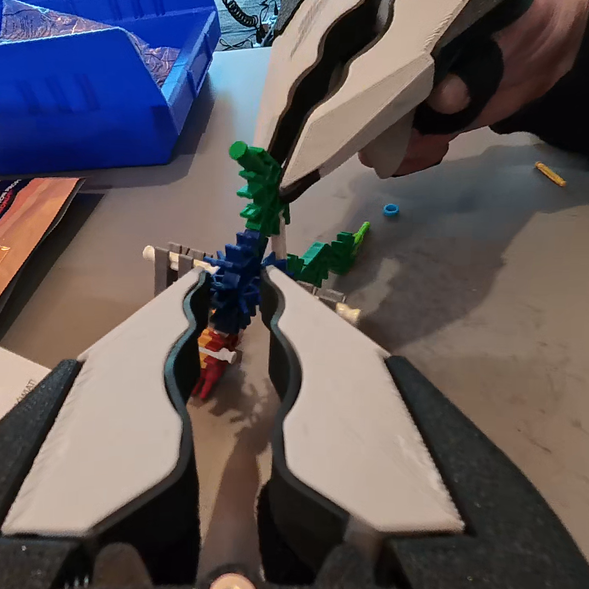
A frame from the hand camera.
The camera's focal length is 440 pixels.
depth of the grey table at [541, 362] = 218 millimeters.
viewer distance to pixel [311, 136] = 155 millimeters.
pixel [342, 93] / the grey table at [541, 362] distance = 152 millimeters.
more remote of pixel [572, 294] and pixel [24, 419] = Pixel [572, 294].
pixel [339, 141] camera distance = 156 millimeters.
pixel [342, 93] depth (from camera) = 157 millimeters.
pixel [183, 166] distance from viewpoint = 353 millimeters.
